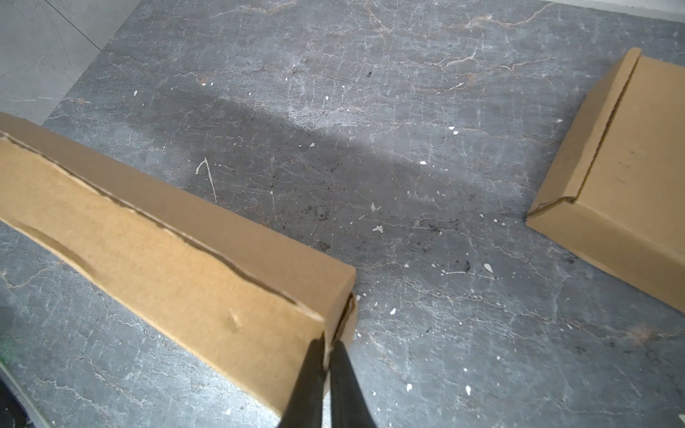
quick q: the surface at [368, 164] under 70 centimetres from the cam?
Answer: yes
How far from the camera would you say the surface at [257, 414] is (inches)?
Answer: 9.3 inches
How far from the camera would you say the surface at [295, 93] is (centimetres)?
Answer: 34.0 centimetres
